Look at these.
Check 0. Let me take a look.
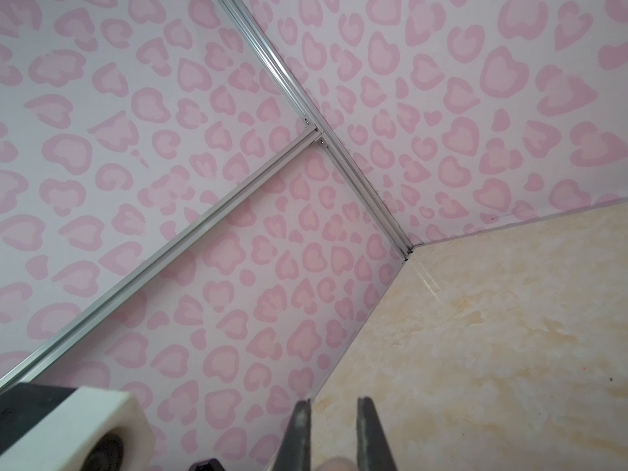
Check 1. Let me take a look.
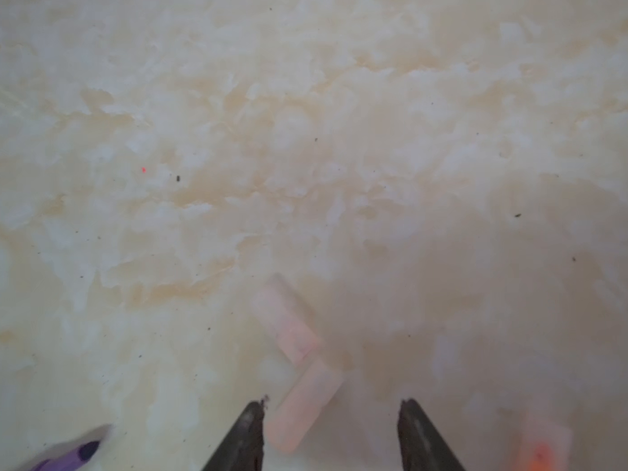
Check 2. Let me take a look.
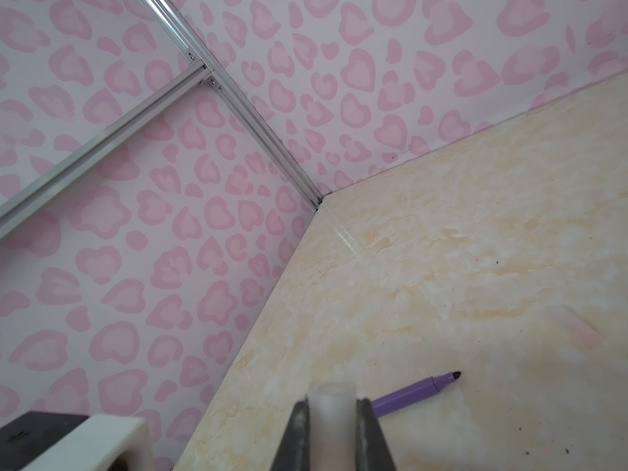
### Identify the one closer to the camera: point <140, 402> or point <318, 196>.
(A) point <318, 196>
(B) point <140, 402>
(B)

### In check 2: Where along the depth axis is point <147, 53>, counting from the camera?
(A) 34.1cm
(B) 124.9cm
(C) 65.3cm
(C)

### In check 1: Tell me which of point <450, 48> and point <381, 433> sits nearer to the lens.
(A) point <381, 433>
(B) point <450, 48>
(A)

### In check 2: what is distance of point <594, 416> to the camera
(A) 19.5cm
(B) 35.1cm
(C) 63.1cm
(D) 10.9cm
(A)

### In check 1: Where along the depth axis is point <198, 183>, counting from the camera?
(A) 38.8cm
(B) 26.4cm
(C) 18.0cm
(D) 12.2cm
(C)

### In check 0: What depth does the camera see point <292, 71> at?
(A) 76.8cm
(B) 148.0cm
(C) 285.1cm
(A)

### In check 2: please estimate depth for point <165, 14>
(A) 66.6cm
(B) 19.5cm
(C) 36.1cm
(A)

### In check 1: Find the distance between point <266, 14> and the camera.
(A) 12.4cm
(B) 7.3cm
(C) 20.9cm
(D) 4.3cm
(C)

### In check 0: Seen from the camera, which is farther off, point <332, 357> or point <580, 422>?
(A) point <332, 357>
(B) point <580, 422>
(A)

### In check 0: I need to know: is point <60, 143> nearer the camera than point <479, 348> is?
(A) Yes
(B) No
(B)

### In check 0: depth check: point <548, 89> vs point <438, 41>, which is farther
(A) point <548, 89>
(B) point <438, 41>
(B)

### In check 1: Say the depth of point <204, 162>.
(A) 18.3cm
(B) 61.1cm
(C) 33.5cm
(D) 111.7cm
(A)

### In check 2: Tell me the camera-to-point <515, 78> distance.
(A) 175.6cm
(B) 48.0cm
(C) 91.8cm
(B)

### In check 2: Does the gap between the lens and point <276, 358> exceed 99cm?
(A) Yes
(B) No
(B)

